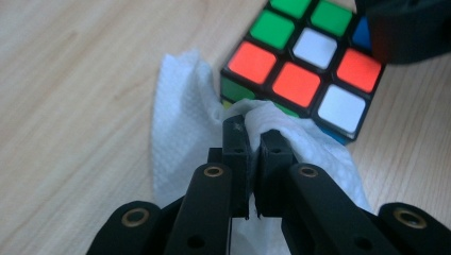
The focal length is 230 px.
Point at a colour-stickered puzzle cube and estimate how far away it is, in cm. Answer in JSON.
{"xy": [301, 65], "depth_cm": 8.9}
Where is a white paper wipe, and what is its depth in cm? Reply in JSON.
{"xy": [189, 114], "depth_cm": 12.5}
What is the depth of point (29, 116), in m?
0.14
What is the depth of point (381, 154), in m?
0.14
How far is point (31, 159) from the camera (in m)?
0.13
